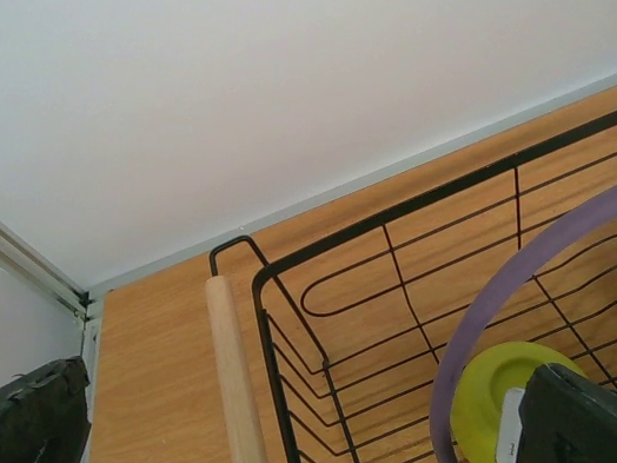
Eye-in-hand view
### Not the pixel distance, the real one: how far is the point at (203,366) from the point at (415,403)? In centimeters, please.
23.3 centimeters

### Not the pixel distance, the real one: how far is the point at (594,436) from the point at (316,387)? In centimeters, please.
40.0 centimeters

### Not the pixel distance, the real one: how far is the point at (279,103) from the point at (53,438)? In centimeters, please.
46.9 centimeters

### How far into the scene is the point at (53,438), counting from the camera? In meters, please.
0.083 meters

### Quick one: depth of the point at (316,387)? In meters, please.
0.453 meters

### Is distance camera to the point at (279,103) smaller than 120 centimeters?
yes

